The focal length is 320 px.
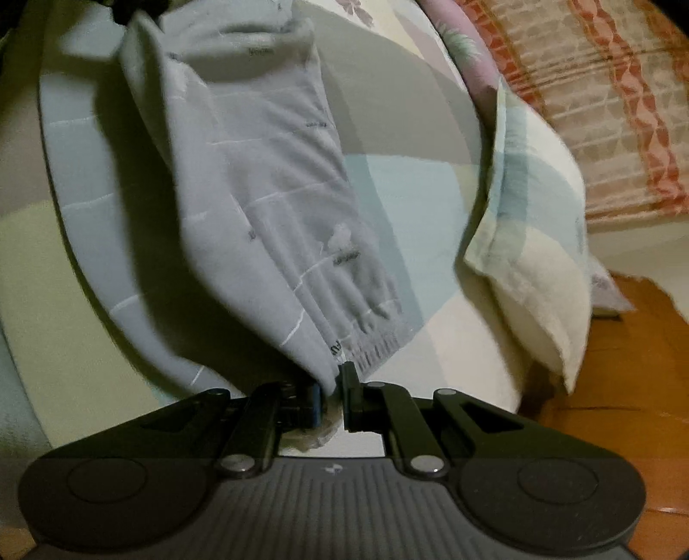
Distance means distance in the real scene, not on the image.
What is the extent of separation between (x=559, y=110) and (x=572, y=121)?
122mm

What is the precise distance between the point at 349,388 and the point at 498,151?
0.651 m

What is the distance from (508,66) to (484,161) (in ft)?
6.658

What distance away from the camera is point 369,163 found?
0.952ft

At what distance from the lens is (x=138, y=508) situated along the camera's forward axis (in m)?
0.037

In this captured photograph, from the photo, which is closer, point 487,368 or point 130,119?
point 130,119

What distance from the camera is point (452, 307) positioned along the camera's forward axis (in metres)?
0.371

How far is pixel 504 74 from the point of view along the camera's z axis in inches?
68.42

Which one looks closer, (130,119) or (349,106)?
(130,119)

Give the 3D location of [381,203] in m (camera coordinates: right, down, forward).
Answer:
(0.043, -0.089, 0.293)

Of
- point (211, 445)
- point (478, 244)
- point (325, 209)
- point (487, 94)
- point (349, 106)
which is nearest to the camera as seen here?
point (211, 445)

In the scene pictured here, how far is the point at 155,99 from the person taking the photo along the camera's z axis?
4.21 inches

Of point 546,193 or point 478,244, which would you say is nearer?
point 478,244

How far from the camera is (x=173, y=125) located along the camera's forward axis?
10.0cm

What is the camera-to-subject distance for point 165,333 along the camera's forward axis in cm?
13.8

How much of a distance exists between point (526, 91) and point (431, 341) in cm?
246.0

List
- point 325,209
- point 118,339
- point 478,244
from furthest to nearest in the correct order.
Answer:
point 478,244, point 325,209, point 118,339

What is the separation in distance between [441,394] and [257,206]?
0.418 ft

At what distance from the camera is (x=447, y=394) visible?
0.289 ft

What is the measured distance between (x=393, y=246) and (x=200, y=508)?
10.91 inches

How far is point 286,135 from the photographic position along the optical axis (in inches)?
7.17

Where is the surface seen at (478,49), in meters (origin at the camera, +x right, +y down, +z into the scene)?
(0.433, -0.753, 0.688)

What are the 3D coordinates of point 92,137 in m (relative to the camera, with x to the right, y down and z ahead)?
(-0.127, -0.084, 0.117)
